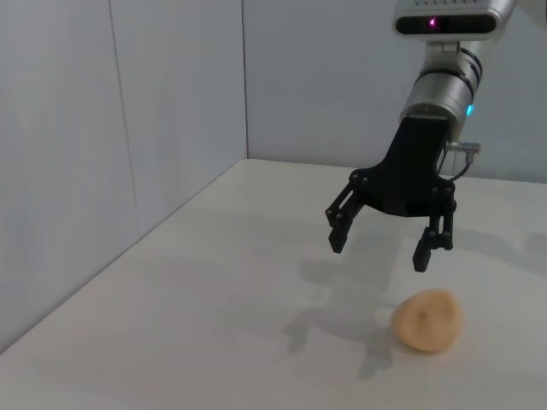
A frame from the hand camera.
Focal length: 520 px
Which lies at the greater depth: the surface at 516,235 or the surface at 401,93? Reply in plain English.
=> The surface at 401,93 is more distant.
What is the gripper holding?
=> Nothing
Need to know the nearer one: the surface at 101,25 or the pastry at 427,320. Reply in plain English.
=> It looks like the pastry at 427,320 is nearer.
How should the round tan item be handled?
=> Grip it gently by its sides so it isn't squashed.
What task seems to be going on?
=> Picking up or placing a round item
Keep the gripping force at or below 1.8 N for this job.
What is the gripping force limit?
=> 1.8 N
